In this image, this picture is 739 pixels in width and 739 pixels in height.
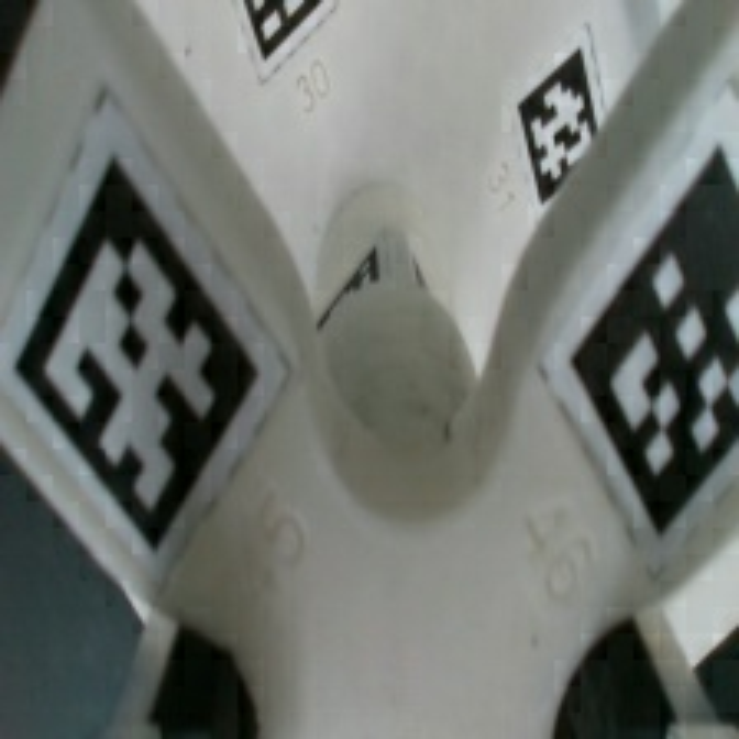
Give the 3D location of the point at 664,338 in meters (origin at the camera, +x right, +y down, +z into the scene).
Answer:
(0.033, -0.002, 0.059)

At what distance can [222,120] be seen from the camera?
0.520 feet

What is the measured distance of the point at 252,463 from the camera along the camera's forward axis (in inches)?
2.45

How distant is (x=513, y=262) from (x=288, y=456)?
125mm

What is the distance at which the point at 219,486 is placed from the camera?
0.206 feet

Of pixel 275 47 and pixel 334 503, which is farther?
pixel 275 47

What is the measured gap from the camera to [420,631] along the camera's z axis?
6.9cm

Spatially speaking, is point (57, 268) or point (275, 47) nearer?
point (57, 268)

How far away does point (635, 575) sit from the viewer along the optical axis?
67 mm

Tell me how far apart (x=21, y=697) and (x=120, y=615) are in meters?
0.05

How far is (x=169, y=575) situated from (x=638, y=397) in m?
0.06

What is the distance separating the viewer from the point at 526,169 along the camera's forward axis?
0.17m

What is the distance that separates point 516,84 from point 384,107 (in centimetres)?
4.0

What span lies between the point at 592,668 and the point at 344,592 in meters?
0.03

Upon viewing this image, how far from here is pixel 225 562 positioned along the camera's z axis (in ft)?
0.21

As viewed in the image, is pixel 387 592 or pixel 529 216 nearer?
pixel 387 592

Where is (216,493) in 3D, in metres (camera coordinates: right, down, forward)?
(-0.019, 0.009, 0.063)

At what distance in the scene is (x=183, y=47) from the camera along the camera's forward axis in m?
0.15

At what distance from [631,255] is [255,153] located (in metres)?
0.13

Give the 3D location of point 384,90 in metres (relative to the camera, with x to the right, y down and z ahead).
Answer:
(0.003, -0.046, 0.158)

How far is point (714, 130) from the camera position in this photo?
0.175 feet
